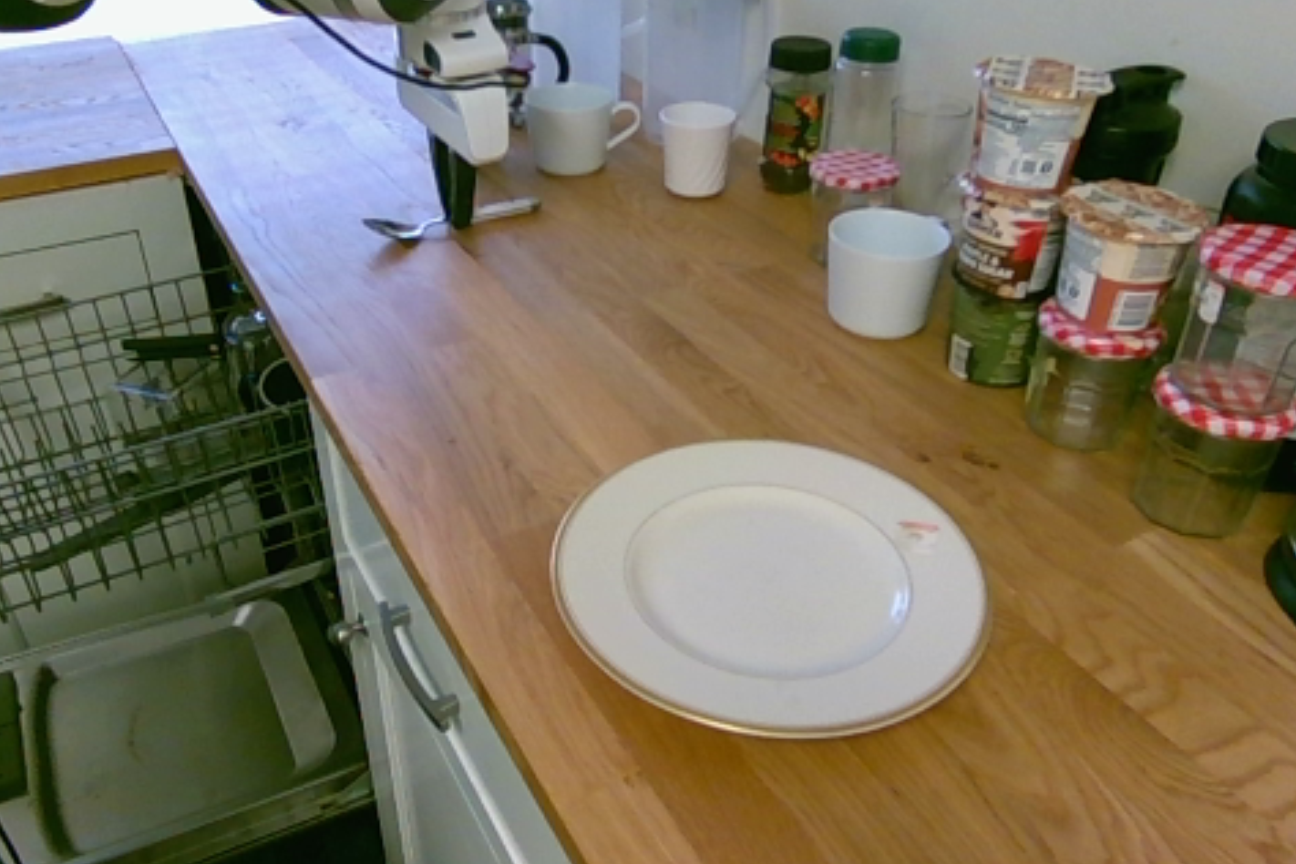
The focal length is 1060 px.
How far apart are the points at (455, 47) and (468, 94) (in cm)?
4.2
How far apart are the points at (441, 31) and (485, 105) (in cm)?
7.8
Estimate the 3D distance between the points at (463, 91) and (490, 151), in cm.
5.9
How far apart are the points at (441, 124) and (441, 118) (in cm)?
0.6
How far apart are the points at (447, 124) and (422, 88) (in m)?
0.07
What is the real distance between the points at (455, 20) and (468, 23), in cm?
1.4
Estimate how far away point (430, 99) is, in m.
1.02
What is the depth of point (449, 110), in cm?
98.3
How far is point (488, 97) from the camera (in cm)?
94.8
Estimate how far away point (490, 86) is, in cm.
94.9
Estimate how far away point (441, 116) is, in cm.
100.8
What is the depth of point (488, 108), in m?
0.95
